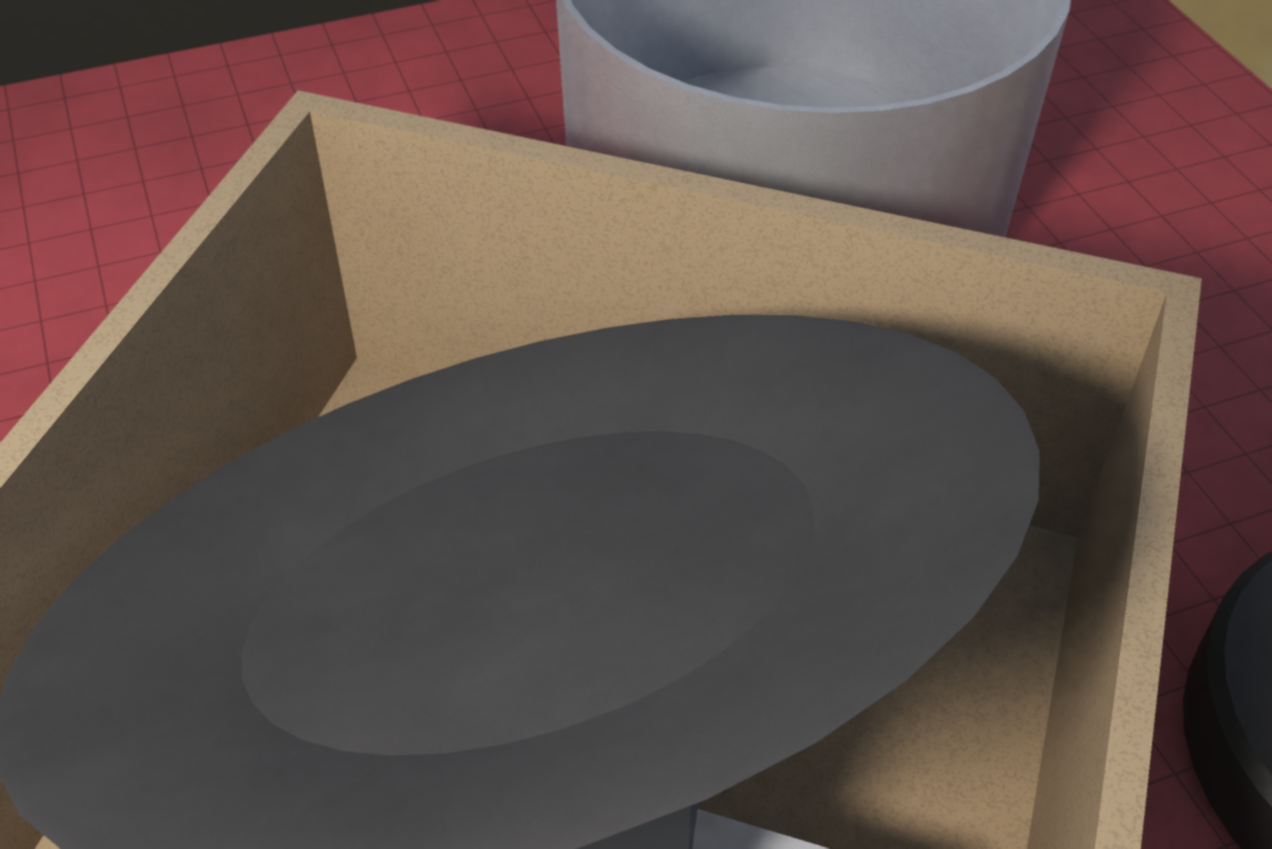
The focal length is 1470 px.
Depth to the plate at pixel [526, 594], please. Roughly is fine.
Around 0.35 m.
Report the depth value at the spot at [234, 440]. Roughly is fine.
Maybe 0.50 m.
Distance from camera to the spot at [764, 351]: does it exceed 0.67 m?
No
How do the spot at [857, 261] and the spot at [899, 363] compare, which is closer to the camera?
The spot at [899, 363], by the look of it.
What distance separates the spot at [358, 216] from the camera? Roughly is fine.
Close to 0.52 m.
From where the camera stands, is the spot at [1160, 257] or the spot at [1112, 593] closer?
The spot at [1112, 593] is closest.
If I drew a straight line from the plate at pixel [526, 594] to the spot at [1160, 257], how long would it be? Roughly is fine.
Roughly 0.39 m in a straight line.
